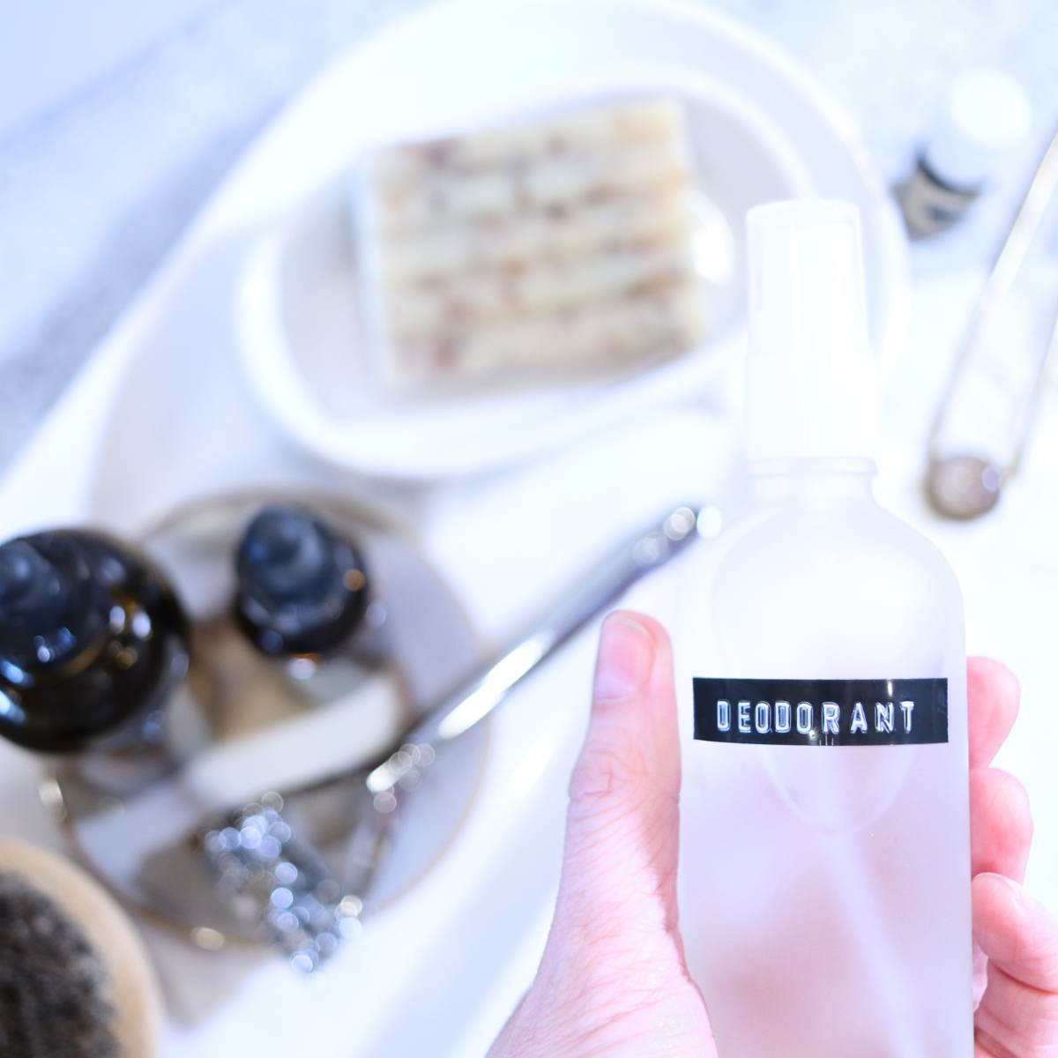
> I'm wondering how far the small round dish near (276, 728) is from the spray pump cap near (808, 333).
168 mm.
> Grasp planning: width of the bar of soap near (533, 245)?
78 mm.
> Before the grasp: does the small round dish near (276, 728) fit within a 160 mm grip aperture?
Yes.
> How long does the spray pump cap near (808, 333) measure from end to end?
42 mm.
